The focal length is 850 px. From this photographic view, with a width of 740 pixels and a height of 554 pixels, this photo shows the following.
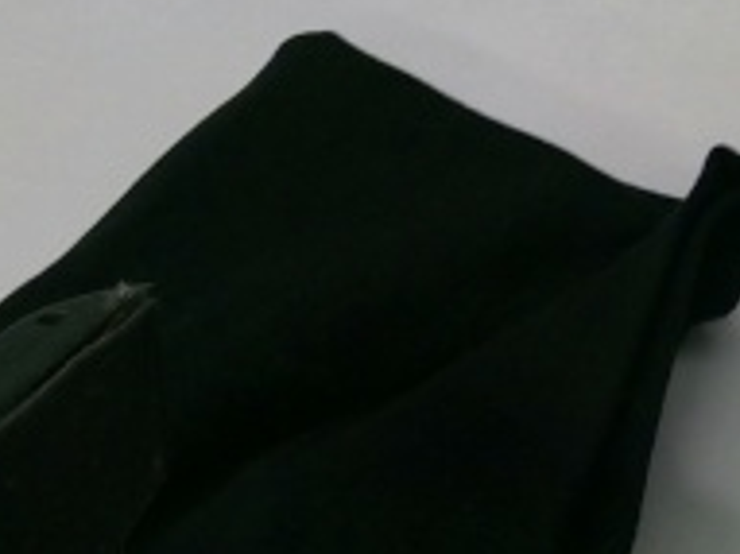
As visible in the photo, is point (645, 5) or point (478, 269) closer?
point (478, 269)

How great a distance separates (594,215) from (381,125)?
0.259 feet

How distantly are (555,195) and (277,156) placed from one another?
95mm

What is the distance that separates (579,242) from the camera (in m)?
0.208

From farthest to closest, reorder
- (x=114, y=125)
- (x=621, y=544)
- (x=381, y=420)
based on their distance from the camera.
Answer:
(x=114, y=125), (x=381, y=420), (x=621, y=544)

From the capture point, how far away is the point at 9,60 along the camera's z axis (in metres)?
0.362

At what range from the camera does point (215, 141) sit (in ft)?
0.919

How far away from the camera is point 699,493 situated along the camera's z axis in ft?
0.569

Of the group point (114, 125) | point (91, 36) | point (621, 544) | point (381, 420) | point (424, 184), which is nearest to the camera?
point (621, 544)

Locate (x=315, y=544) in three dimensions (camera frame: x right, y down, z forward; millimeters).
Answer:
(-11, 61, 197)

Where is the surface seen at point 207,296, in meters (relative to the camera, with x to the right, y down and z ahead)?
(-0.045, 0.005, 0.248)

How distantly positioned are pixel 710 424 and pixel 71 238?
20.5cm

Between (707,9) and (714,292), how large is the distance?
111 mm

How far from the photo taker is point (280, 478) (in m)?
0.209

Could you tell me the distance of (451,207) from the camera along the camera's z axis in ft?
0.759

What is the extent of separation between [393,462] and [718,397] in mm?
76

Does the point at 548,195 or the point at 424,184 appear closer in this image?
the point at 548,195

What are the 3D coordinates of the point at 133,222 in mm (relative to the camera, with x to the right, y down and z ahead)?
(-72, -17, 276)

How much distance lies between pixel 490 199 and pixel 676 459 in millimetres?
83

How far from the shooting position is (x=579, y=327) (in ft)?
0.595

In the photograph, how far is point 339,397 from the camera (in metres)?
0.214

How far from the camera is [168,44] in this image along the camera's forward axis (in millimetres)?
330

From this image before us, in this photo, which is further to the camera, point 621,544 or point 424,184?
point 424,184
